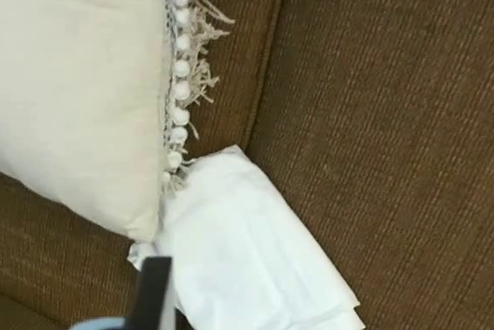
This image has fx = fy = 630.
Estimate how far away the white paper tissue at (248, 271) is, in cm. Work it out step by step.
True size ≈ 12.9 cm
Endpoints: (186, 319), (305, 229)
Size in pixels = sqrt((305 - 186)^2 + (319 - 229)^2) = 149 px
Distance from the camera = focal length * true size / size in pixels = 630 * 12.9 / 149 = 54.5 cm
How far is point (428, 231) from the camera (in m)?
0.50
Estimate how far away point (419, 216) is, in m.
0.50
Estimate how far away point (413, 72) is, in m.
0.48
